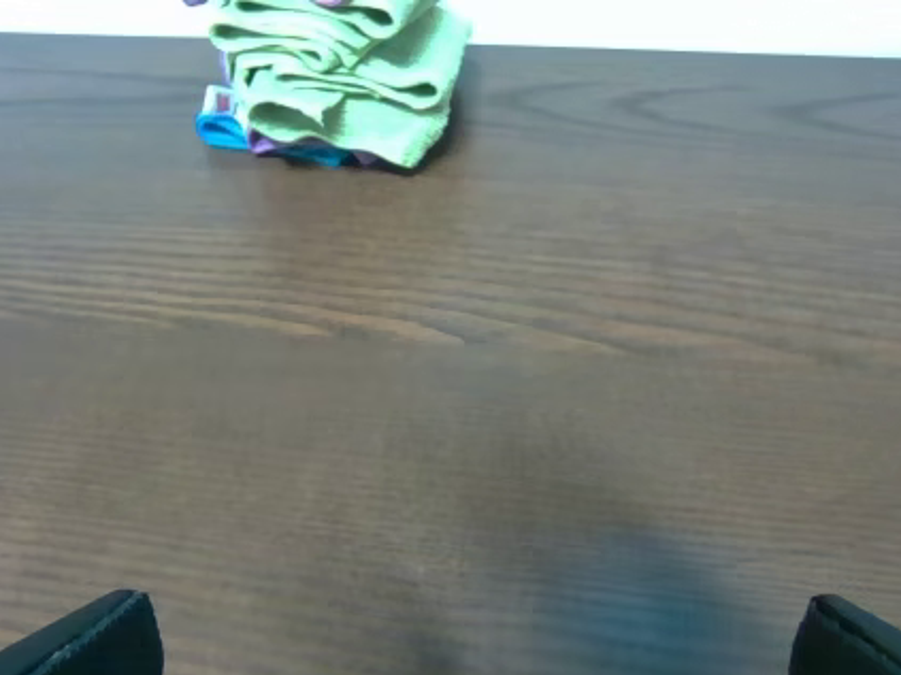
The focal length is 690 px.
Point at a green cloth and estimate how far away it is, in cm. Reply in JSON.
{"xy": [371, 107], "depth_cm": 39.6}
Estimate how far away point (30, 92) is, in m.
0.506
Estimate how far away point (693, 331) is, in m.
0.326
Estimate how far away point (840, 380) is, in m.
0.303
